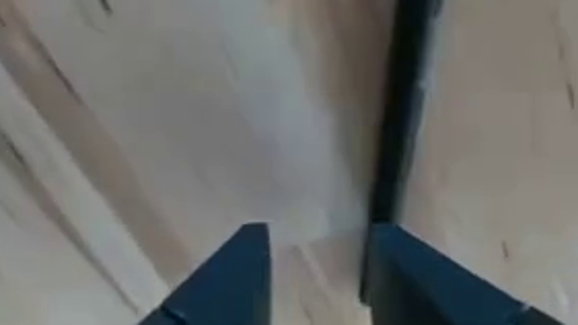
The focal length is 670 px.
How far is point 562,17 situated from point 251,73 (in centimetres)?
4.7

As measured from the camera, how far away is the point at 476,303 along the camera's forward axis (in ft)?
0.26

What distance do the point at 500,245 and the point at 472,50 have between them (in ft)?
0.14

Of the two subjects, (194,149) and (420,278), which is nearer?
(420,278)

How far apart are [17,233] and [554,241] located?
10.6cm

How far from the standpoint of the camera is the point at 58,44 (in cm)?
10.6

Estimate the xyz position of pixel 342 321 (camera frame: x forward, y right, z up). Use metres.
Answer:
(0.148, 0.011, -0.035)

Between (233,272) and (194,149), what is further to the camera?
(194,149)

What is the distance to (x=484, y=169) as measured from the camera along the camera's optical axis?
117 millimetres

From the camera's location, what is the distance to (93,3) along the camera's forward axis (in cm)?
10.1

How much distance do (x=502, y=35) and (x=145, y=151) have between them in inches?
2.49

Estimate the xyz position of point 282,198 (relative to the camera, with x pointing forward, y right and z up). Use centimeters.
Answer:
(12.5, -0.1, -0.7)

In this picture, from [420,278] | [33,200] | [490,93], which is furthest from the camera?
[33,200]

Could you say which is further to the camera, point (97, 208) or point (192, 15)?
point (97, 208)

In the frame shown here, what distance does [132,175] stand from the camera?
12.4 cm

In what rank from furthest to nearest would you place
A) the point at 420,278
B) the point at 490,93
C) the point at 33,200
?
1. the point at 33,200
2. the point at 490,93
3. the point at 420,278

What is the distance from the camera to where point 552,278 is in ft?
0.44

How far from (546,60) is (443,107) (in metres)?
0.02

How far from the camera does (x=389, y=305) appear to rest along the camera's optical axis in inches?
3.72

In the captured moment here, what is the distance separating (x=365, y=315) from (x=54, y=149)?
2.90 inches

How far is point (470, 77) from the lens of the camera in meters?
0.11

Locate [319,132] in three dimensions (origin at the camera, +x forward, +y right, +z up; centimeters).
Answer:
(11.5, 0.5, 0.5)

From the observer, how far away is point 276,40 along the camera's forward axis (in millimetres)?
103
